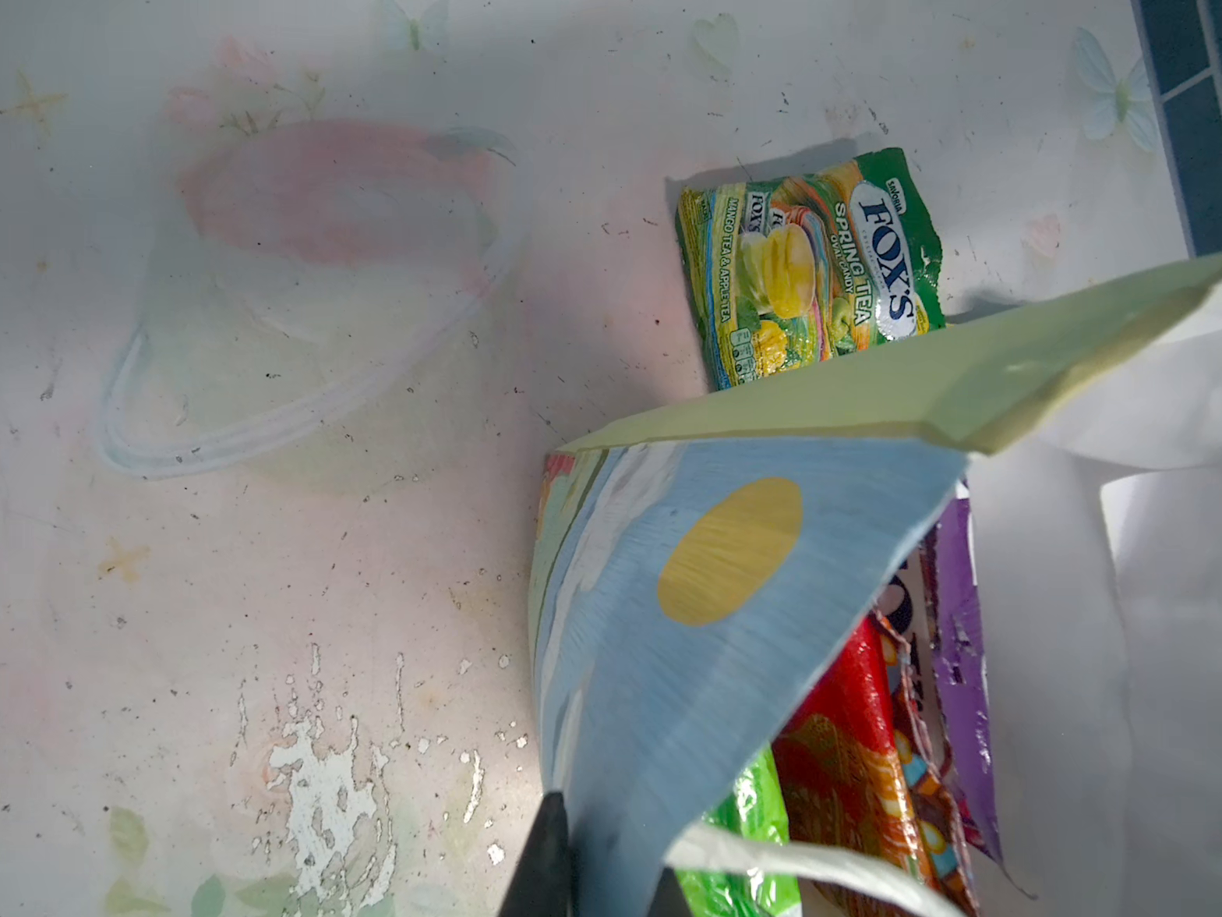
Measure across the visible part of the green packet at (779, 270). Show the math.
True span: about 16.1 cm
Edges: (691, 292), (935, 234)
Span in the image = sqrt((935 - 691)^2 + (292 - 234)^2) = 251 px
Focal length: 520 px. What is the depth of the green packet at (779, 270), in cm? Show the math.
Depth = focal length * true span / span in the image = 520 * 16.1 / 251 = 33.4 cm
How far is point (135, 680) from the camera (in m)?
0.275
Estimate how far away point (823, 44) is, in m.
0.367
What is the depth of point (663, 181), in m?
0.340
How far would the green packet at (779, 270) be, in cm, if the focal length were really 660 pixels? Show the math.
Depth = focal length * true span / span in the image = 660 * 16.1 / 251 = 42.3 cm
